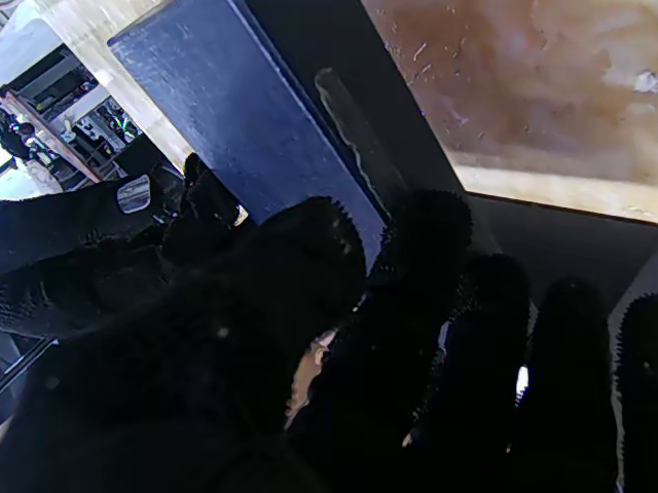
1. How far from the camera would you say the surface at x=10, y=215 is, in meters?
The surface at x=10, y=215 sits about 0.264m away.
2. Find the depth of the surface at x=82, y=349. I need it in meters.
It's 0.069m away.
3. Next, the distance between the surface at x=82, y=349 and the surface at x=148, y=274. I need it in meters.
~0.199m
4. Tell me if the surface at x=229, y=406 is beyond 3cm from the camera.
yes
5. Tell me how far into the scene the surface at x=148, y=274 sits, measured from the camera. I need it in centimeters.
The camera is 26.2cm from the surface at x=148, y=274.
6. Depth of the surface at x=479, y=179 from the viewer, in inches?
About 10.6in from the camera.
